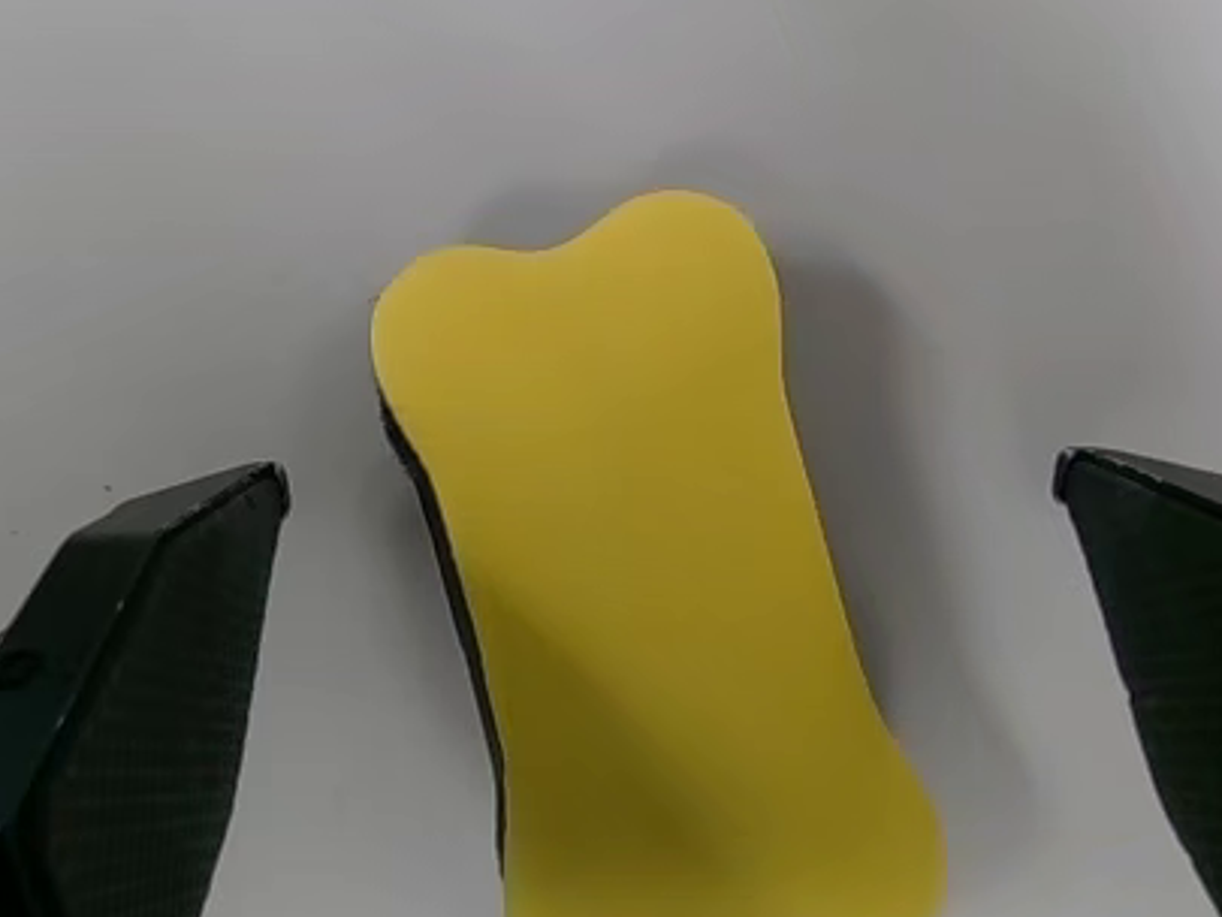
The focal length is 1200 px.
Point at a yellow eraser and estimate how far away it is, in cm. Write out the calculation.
Pixel: (719, 821)
Edges: (471, 661), (826, 564)
Span in pixels = √((826 − 471)² + (661 − 564)²) = 368 px
True span ≈ 3.1 cm
Distance = focal length × true span ÷ span in pixels = 1200 × 3.1 ÷ 368 = 10.1 cm
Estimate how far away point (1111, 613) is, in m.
0.09
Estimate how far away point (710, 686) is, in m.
0.10
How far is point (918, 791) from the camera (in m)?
0.10
